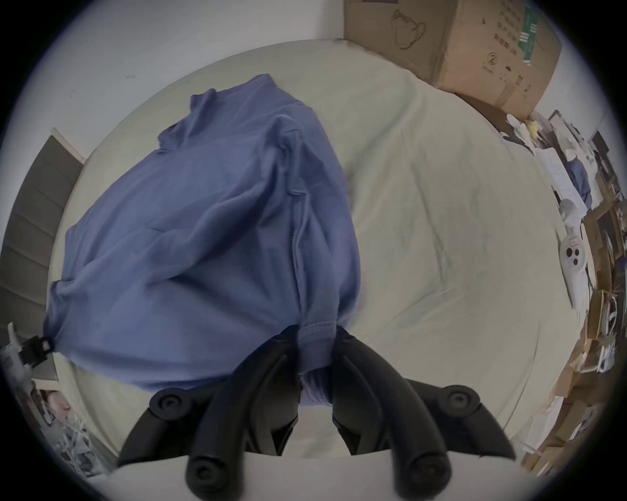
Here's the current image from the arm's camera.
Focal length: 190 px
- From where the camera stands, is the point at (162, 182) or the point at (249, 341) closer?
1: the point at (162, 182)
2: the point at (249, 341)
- 2
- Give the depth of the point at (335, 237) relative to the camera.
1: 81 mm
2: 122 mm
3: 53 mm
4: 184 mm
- 2
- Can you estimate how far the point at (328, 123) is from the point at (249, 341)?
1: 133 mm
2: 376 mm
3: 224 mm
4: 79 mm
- 3
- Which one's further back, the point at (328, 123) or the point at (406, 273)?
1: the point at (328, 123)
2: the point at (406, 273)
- 1
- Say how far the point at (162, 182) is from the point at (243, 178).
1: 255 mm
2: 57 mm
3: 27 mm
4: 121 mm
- 4
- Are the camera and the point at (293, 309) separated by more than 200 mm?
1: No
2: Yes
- 1
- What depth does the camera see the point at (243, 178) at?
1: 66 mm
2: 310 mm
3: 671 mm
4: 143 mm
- 4
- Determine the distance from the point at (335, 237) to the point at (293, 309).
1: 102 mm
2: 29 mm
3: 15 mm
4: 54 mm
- 4
